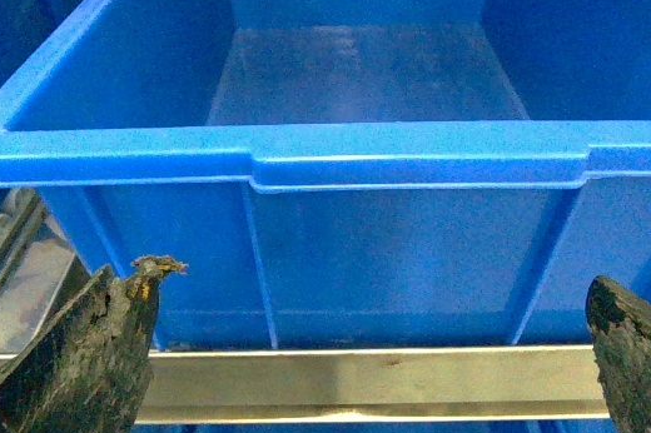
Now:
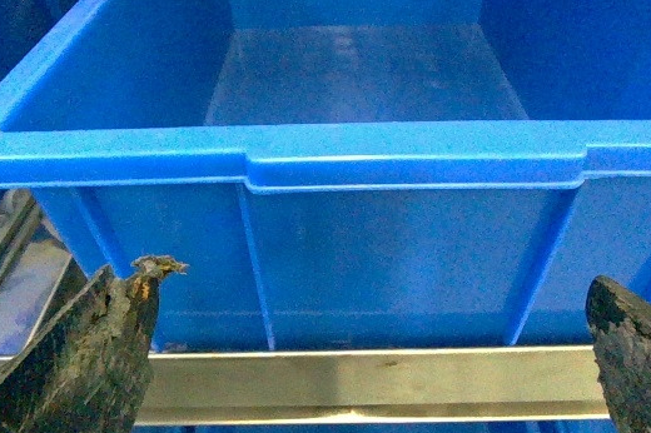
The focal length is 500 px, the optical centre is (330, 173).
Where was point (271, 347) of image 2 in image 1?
[273, 346]
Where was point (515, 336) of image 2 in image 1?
[516, 335]
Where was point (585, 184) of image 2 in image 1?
[587, 184]
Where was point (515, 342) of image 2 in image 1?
[516, 341]
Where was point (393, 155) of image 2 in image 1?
[396, 155]
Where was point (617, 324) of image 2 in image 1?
on the gripper
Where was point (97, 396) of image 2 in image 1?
on the gripper
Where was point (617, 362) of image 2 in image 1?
on the gripper
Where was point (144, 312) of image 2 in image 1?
on the gripper
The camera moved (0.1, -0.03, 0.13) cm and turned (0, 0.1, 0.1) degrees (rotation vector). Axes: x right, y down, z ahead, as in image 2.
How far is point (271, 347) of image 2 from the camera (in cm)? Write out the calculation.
Same point in image 1: (273, 346)
Lens distortion: small
Corrected for the turn = (273, 346) rotated by (0, -0.1, -0.1) degrees = (272, 346)
Shift in x = 272 - 271 = 1 px, too small to triangulate
Depth by eye ~ 27.3 cm
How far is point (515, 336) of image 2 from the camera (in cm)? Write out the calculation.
Same point in image 1: (516, 335)
Lens distortion: small
Corrected for the turn = (516, 335) rotated by (0, -0.1, -0.1) degrees = (515, 335)
Shift in y = 335 - 336 = -1 px, too small to triangulate
Depth by eye ~ 26.1 cm
